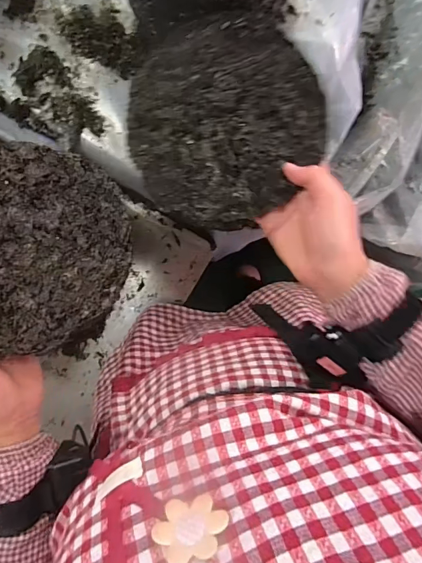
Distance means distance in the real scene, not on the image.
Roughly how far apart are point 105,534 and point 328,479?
0.135 m

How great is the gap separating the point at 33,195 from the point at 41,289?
0.293ft

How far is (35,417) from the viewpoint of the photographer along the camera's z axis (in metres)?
0.364

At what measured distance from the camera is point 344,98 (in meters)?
0.515

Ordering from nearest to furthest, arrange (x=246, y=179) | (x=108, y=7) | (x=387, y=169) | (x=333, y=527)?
(x=333, y=527), (x=246, y=179), (x=108, y=7), (x=387, y=169)

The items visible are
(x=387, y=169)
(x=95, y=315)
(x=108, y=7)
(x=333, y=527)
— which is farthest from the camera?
(x=387, y=169)

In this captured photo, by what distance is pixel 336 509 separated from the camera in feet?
0.768

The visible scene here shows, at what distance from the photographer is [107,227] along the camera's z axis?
365mm

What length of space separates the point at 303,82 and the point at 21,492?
1.438 ft

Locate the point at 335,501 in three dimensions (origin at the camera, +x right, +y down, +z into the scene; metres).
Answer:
(0.061, 0.112, 0.238)

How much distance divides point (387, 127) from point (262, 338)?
0.377 m

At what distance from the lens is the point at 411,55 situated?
595 millimetres

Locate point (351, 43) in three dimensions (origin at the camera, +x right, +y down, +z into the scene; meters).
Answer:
(0.174, -0.312, 0.515)

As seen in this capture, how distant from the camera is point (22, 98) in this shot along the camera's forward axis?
0.496m

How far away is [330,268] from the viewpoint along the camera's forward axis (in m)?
0.370

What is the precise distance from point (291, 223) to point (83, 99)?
1.090ft

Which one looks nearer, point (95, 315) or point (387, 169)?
point (95, 315)

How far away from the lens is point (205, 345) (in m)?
0.479

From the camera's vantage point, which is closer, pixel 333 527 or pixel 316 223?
pixel 333 527

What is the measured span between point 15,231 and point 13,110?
27.4 cm

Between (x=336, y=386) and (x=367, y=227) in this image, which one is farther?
(x=367, y=227)

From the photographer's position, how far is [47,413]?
692 millimetres

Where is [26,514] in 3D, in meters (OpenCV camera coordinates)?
(-0.163, 0.196, 0.347)
